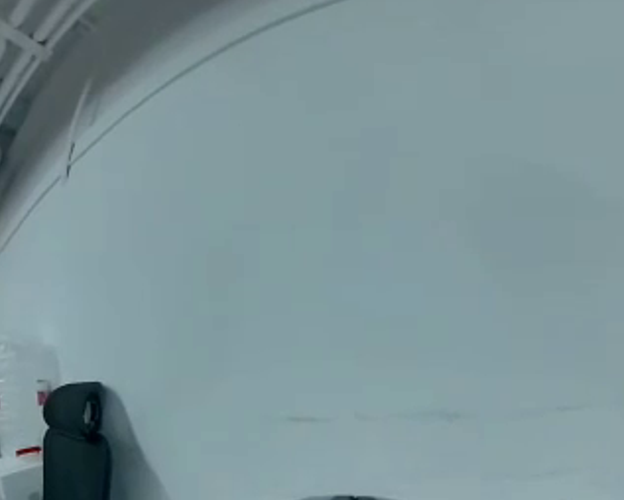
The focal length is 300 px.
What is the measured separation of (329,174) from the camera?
630 millimetres

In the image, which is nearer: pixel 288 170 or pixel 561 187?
pixel 561 187

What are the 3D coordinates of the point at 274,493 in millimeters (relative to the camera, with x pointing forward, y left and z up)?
(464, 93, -474)

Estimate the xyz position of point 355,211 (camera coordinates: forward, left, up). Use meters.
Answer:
(0.577, -0.081, 0.074)

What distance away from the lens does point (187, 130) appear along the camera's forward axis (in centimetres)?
91.2

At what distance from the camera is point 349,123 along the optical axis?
0.653 meters

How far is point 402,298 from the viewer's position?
1.592 ft

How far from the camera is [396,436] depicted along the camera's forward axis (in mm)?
410

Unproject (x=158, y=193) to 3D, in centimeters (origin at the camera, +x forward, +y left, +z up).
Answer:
(88.4, 45.2, 18.1)

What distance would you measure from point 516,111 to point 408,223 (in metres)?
0.320

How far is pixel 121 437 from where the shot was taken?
2.310 feet

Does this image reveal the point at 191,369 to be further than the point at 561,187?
Yes

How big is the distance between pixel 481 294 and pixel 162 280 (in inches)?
29.43

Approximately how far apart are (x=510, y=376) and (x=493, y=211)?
0.280 m

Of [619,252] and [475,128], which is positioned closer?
[619,252]

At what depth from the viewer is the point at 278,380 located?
21.14 inches

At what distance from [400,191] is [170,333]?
620 millimetres

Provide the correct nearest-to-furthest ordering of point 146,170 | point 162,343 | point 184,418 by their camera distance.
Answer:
point 184,418, point 162,343, point 146,170

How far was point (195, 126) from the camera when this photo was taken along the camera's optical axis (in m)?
0.899

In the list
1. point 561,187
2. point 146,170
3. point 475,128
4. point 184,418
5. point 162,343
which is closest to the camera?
point 561,187

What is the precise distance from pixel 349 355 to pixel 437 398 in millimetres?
171

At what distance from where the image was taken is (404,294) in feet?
1.596

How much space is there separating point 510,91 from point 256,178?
1.863 ft
